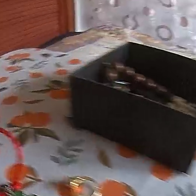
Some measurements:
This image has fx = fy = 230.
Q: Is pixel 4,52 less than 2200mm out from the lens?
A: yes
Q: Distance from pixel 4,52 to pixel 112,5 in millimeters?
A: 1428mm
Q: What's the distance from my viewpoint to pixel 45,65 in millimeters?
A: 370mm
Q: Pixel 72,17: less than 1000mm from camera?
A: no
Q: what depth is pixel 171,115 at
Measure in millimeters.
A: 165mm
